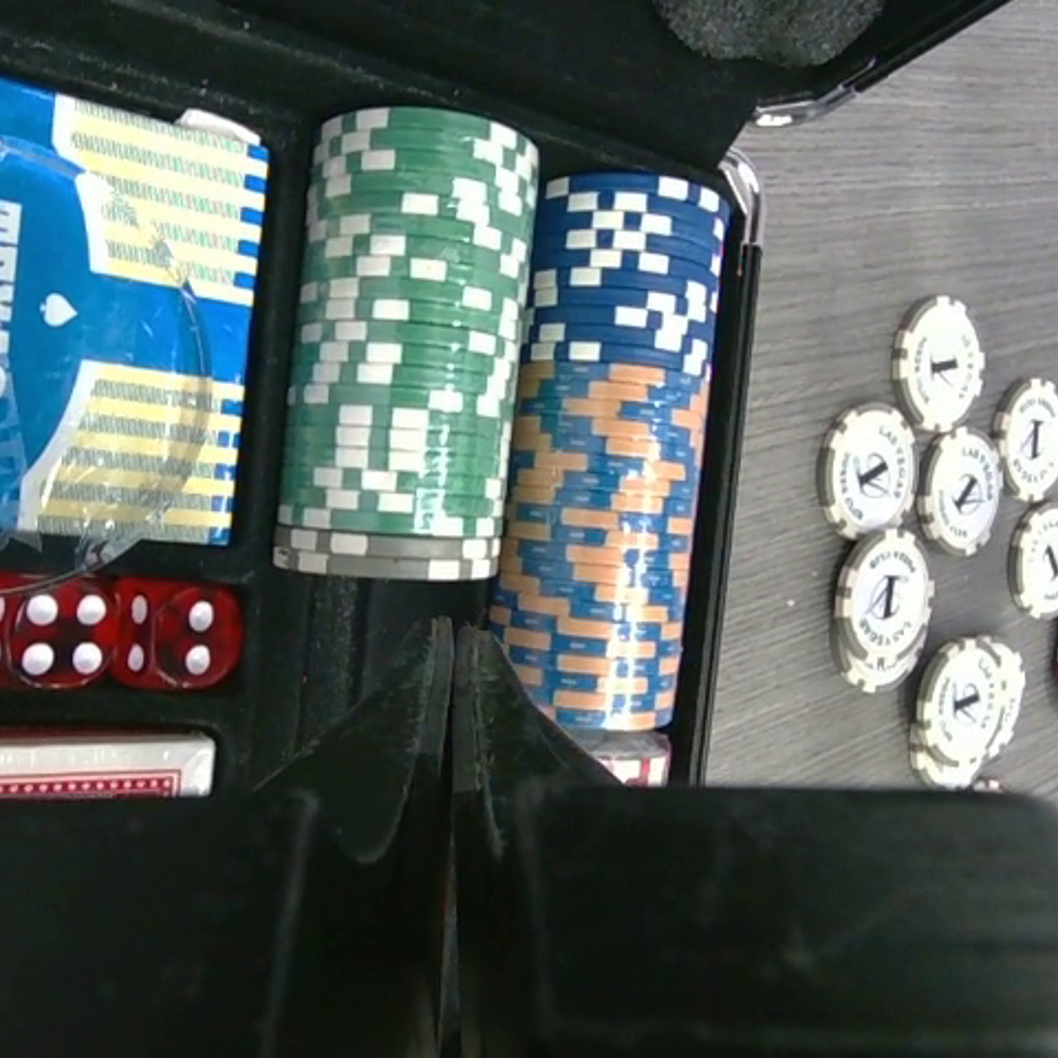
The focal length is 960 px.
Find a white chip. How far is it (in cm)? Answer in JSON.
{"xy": [962, 483], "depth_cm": 29.0}
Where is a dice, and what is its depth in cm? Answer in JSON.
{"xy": [181, 618], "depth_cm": 15.5}
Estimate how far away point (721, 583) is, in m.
0.201
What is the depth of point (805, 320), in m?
0.256
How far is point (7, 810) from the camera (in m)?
0.034
